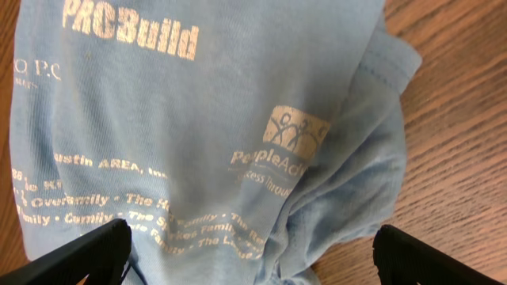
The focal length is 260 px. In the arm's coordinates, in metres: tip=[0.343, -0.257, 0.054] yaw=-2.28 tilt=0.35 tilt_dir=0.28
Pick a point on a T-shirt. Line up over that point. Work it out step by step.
T-shirt: pixel (157, 79)
Spot straight below the gripper: (270, 198)
Offset right in the image ≈ -0.047 m
Offset up in the image ≈ 0.055 m
Image right, in the arm's axes = (cos(yaw), sin(yaw)) = (cos(-2.28), sin(-2.28)) = (-0.651, -0.759)
Image up, in the arm's axes = (-sin(yaw), cos(yaw)) = (0.759, -0.651)
Move = offset right × image right + offset up × image up = -0.047 × (-0.651, -0.759) + 0.055 × (0.759, -0.651) = (0.072, 0.000) m
Target = tip + move = (0.343, -0.257) + (0.072, 0.000) = (0.415, -0.257) m
Distance to move = √(0.072² + 0.000²) = 0.072 m
Lined up before moving (within 0.02 m)? 0.072 ≥ 0.02, so no
